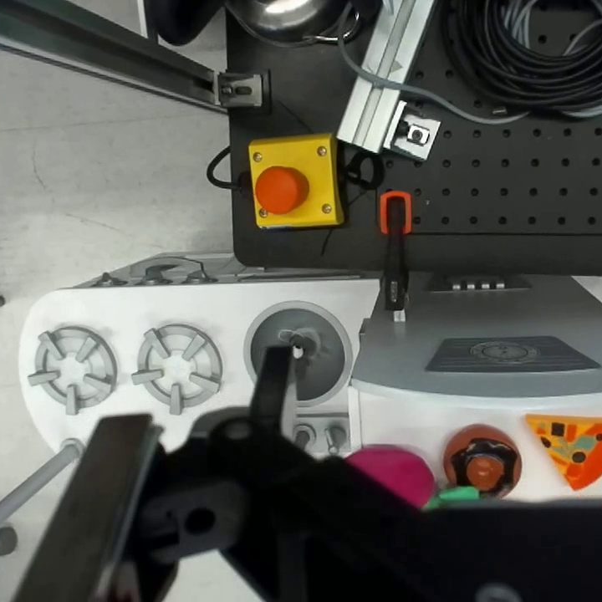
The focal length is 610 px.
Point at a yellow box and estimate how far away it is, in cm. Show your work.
Position in the image: (324, 170)
Opposite edges: (291, 136), (299, 228)
Apparent size = √((299 - 291)² + (228 - 136)²) = 92 px
True size ≈ 7.7 cm
Depth = focal length · true size / apparent size = 610 · 7.7 / 92 = 51.1 cm
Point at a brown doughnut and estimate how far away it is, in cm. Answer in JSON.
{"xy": [483, 462], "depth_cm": 47.8}
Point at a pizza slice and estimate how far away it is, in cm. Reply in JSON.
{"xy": [575, 447], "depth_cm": 47.5}
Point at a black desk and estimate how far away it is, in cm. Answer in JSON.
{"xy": [538, 252], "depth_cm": 56.4}
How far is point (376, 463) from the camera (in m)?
0.48
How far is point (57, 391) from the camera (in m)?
0.98
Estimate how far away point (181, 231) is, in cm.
138.7
